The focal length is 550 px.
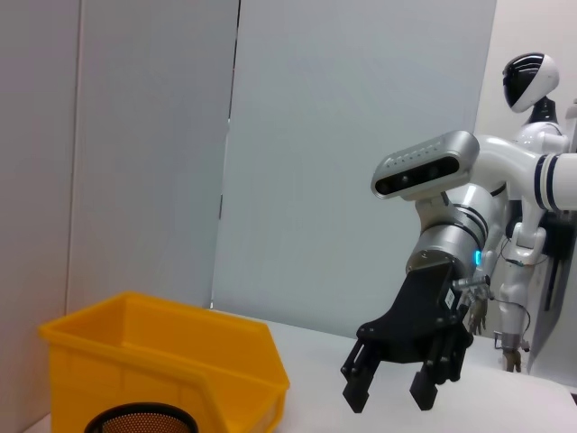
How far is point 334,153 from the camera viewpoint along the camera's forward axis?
3.014 ft

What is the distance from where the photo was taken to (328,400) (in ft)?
2.290

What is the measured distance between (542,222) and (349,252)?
121.9 centimetres

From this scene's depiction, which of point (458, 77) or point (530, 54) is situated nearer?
point (458, 77)

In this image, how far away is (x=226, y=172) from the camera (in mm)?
974

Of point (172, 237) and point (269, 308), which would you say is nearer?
point (172, 237)

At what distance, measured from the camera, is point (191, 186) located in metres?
0.857

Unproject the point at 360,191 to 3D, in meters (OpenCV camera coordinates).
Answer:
(0.130, -0.045, 0.918)

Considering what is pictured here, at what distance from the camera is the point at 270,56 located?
36.21 inches

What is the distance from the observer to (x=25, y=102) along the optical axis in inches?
19.67

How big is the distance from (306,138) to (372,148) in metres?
0.112

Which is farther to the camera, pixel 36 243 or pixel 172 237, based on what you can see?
pixel 172 237

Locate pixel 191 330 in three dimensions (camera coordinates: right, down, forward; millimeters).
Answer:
(-103, 127, 622)

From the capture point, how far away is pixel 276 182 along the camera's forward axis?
95.4cm

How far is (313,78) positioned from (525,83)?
1.318 m

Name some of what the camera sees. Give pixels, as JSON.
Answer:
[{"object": "trash can", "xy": [181, 362]}]

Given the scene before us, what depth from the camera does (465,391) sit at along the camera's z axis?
0.763 m

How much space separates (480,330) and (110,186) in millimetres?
2119
